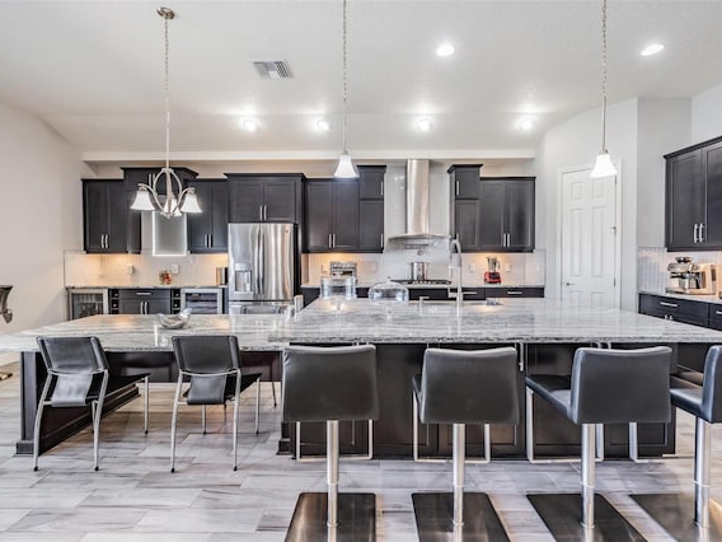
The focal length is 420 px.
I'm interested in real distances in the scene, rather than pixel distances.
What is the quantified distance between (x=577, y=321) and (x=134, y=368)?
118 inches

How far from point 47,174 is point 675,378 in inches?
273

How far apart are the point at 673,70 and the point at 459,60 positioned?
83.5 inches

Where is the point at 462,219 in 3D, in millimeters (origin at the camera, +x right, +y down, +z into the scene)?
(1481, -752, 6156)

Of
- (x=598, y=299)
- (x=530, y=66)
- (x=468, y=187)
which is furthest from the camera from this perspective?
(x=468, y=187)

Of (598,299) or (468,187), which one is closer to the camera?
(598,299)

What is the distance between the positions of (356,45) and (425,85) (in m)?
1.10

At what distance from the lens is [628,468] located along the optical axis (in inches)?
97.4

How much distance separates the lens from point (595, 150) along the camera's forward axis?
4959mm

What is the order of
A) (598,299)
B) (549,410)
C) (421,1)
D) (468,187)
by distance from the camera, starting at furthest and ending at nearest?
(468,187) → (598,299) → (421,1) → (549,410)

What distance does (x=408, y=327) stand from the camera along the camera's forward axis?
2335 mm

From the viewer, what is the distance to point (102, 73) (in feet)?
14.4

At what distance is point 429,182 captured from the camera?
20.6 ft

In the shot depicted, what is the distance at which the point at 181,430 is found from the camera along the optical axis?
316 cm

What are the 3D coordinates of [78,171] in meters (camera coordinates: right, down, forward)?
(-4.09, -1.45, 6.29)

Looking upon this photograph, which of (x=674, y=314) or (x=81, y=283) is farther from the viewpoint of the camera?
(x=81, y=283)

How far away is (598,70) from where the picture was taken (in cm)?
411

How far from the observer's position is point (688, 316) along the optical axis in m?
4.02

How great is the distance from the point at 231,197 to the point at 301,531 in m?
5.00

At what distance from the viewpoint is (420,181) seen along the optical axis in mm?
6152

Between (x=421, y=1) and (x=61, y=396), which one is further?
(x=421, y=1)

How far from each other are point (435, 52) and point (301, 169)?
3.22 meters

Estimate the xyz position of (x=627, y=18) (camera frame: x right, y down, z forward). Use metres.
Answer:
(2.12, -2.00, 3.31)
